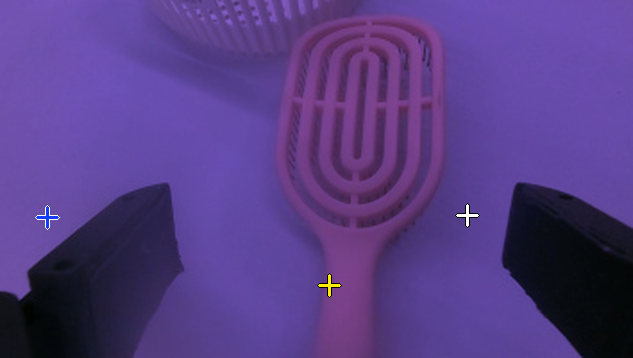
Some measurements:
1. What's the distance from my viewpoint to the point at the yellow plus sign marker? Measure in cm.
15.8
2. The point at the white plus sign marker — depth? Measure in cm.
18.5
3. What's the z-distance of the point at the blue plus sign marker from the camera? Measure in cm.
20.6
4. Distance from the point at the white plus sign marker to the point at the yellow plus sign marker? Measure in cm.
7.5
